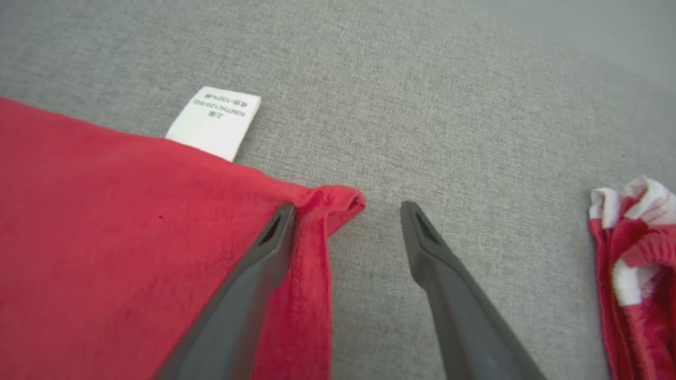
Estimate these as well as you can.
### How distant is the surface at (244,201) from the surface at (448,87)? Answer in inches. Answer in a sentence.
I'd say 5 inches.

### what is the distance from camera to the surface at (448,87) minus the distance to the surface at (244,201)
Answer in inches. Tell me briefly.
2 inches farther.

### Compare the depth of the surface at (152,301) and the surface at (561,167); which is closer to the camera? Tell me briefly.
the surface at (152,301)

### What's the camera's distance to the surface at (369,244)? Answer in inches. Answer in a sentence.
I'd say 4 inches.

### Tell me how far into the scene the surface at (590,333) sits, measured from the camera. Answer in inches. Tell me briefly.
Approximately 4 inches.

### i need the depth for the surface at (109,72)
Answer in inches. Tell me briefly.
4 inches, roughly.

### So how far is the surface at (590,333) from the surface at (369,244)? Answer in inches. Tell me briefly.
Close to 4 inches.

